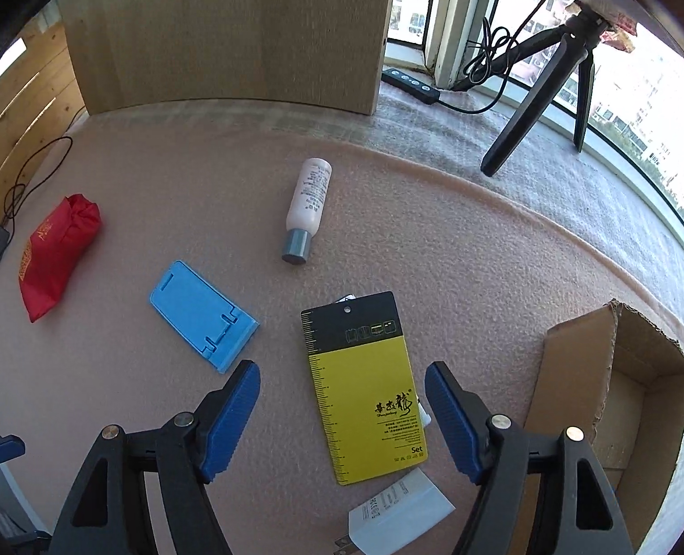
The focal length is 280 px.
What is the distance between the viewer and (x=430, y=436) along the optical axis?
12.8cm

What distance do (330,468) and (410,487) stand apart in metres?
0.045

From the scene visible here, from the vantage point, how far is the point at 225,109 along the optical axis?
0.235m

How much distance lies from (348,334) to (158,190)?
20.3 centimetres

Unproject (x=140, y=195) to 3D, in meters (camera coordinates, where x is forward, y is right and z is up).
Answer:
(0.194, -0.182, 0.078)

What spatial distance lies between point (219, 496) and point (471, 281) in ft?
0.673

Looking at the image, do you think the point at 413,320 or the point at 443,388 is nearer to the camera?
the point at 443,388

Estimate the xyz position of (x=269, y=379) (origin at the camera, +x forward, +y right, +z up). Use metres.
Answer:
(0.141, -0.040, -0.055)

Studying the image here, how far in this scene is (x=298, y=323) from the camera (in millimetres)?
153

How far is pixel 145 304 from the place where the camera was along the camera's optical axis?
157mm

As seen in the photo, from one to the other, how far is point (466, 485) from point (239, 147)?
11.70 inches

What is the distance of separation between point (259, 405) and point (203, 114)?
0.288 meters

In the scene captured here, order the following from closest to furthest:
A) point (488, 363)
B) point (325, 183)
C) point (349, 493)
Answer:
point (349, 493) → point (488, 363) → point (325, 183)

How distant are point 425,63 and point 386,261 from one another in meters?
0.272

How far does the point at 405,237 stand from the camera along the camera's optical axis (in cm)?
17.2

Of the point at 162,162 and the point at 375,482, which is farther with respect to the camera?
the point at 162,162

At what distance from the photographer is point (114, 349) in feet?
0.474

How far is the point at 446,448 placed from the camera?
0.125 m

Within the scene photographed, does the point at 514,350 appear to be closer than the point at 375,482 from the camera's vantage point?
No

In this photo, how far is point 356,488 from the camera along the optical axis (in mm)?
118

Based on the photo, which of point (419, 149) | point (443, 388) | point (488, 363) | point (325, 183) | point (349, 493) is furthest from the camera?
point (419, 149)

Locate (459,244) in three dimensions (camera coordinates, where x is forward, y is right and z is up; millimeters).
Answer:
(170, 78, 22)

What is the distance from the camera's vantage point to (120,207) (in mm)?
191
